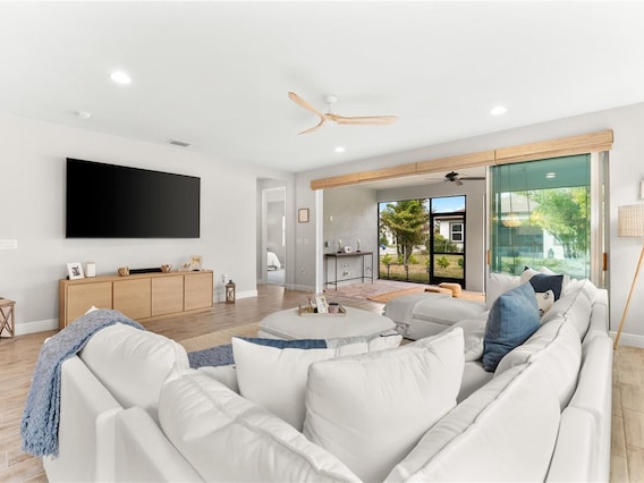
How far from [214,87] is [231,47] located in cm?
74

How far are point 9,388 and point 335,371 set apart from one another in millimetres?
3083

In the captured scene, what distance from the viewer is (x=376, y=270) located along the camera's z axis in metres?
9.45

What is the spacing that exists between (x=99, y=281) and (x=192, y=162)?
2331 mm

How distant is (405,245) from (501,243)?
4.50 meters

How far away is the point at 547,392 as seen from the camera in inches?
38.8

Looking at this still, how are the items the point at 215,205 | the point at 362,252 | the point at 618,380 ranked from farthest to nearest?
the point at 362,252, the point at 215,205, the point at 618,380

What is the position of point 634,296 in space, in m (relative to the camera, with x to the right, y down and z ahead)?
(3.33, 0.59, 3.67)

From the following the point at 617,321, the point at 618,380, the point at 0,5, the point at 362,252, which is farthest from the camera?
the point at 362,252

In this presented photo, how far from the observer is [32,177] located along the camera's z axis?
3.95 metres

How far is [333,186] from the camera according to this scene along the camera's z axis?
6.56 meters

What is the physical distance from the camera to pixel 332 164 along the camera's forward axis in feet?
21.4

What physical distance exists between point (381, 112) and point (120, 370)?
351cm

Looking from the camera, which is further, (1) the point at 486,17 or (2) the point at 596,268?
(2) the point at 596,268

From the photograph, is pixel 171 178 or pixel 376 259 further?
pixel 376 259

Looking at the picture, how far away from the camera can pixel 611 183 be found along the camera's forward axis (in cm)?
377

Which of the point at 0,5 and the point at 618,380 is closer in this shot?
the point at 0,5

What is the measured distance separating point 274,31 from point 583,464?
2.63 m

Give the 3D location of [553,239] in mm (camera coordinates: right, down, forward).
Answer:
(2912, -22, 4299)

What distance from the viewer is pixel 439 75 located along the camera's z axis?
2.93 meters

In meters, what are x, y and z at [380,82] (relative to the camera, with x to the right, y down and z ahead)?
(0.52, -1.43, 3.03)

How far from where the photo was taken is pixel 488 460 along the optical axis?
0.70 metres

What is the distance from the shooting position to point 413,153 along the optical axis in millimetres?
5377
